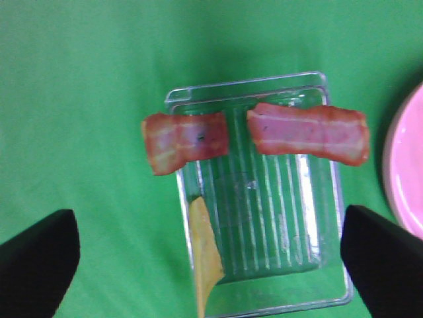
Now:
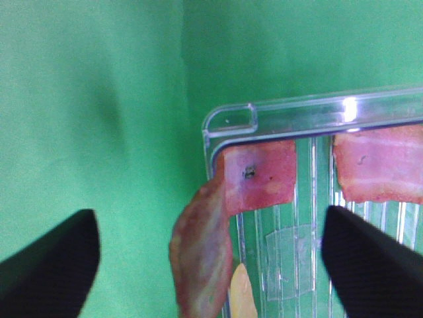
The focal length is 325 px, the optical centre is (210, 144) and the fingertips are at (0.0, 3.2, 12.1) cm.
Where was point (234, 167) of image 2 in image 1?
[191, 133]
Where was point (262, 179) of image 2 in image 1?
[207, 140]
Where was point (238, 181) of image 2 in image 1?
[194, 142]
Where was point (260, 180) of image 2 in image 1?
[207, 141]
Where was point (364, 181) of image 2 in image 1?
[268, 141]
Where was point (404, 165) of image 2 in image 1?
[291, 131]
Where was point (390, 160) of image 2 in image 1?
[282, 129]
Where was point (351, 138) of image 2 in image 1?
[256, 115]
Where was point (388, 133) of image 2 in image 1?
[279, 113]
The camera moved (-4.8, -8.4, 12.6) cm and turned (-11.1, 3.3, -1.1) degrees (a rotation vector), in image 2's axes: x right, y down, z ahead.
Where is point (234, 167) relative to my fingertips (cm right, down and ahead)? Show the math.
Same point in image 1: (191, 133)
Lens distortion: small
Without the rotation = (191, 133) rotated by (11.1, -3.3, 1.1) degrees = (172, 68)
Disparity in y = 68 - 167 = -99 px
Pixels from centre = 68 - 144 = -76 px
Depth = (focal length · move down - pixels from centre · move ahead) / disparity = (325 · (-8.4) - (-76) · 12.6) / (-99) = (-2730 - (-957.6)) / (-99) = -1772.4 / (-99) = 17.9 cm
Right of the camera = (x - centre x) · depth / focal length = (234 - 210) · 17.9 / 325 = 1.3 cm
Down from the camera = (y - centre y) · depth / focal length = (167 - 144) · 17.9 / 325 = 1.3 cm
Offset = (right, down, depth) - fingertips = (1.3, 1.3, 17.9) - (0.0, 3.2, 12.1) = (1.3, -1.9, 5.8) cm
Between the fingers? no
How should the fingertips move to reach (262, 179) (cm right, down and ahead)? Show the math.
Same point in image 1: (207, 140)
Lens distortion: small
Without the rotation = (207, 140) rotated by (11.1, -3.3, 1.1) degrees = (189, 76)
Disparity in y = 76 - 179 = -103 px
Pixels from centre = 76 - 144 = -68 px
Depth = (focal length · move down - pixels from centre · move ahead) / disparity = (325 · (-8.4) - (-68) · 12.6) / (-103) = (-2730 - (-856.8)) / (-103) = -1873.2 / (-103) = 18.2 cm
Right of the camera = (x - centre x) · depth / focal length = (262 - 210) · 18.2 / 325 = 2.9 cm
Down from the camera = (y - centre y) · depth / focal length = (179 - 144) · 18.2 / 325 = 2.0 cm
Offset = (right, down, depth) - fingertips = (2.9, 2.0, 18.2) - (0.0, 3.2, 12.1) = (2.9, -1.2, 6.1) cm
Between the fingers? no
